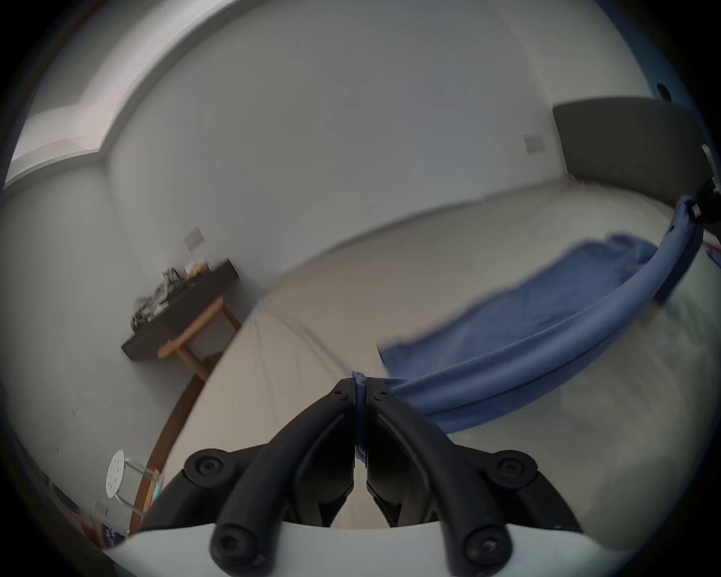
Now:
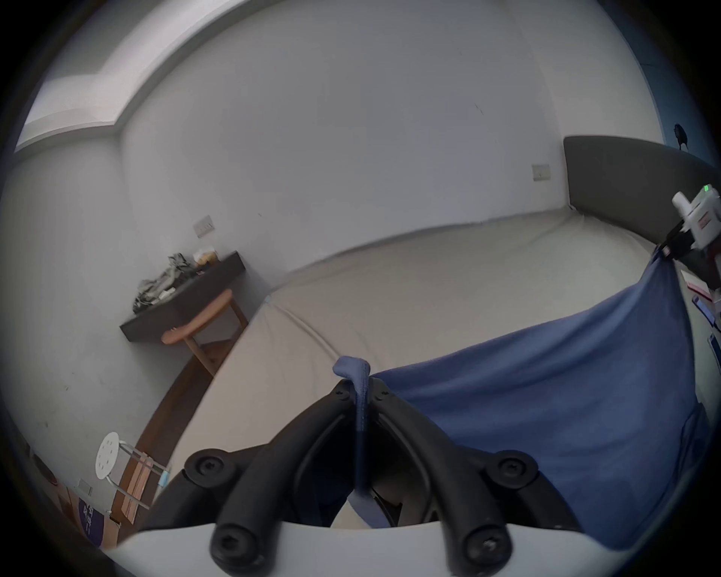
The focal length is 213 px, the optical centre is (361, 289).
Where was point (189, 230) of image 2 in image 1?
[179, 244]
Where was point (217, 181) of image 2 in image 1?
[202, 191]
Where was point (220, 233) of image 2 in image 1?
[210, 243]
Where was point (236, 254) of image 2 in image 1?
[227, 262]
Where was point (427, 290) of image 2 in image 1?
[423, 272]
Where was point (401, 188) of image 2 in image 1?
[388, 174]
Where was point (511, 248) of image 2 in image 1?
[511, 220]
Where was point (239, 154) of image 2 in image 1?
[220, 160]
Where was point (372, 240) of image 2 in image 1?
[364, 232]
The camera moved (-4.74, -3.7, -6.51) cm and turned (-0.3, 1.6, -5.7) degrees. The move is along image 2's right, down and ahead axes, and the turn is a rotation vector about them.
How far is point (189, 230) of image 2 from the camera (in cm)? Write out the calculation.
Same point in image 1: (179, 244)
Lens distortion: too large to triangulate
Depth by eye: about 114.7 cm
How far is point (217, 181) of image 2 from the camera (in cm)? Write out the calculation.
Same point in image 1: (202, 191)
Lens distortion: too large to triangulate
Depth by eye: about 100.4 cm
